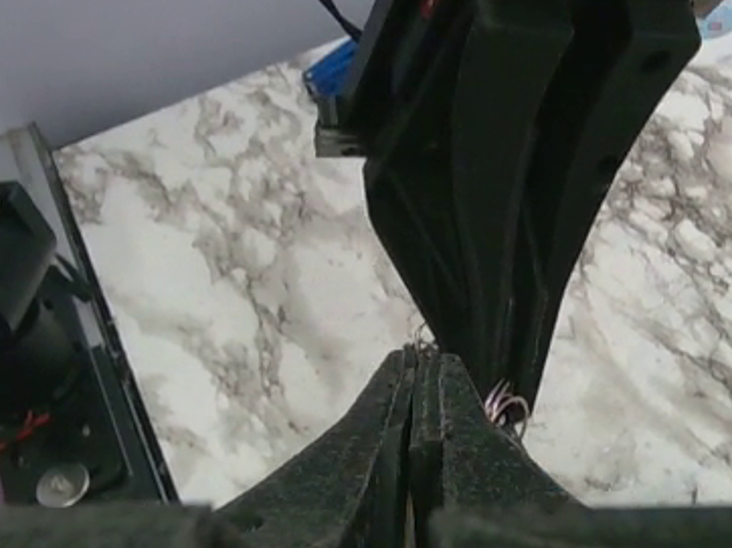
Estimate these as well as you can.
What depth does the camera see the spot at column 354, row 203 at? Approx. 0.601 meters.
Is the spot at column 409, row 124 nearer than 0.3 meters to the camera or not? Yep.
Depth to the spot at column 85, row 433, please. Approx. 0.501 meters.
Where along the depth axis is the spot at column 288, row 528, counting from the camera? Approx. 0.072 meters.
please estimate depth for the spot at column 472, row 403 Approx. 0.112 meters.
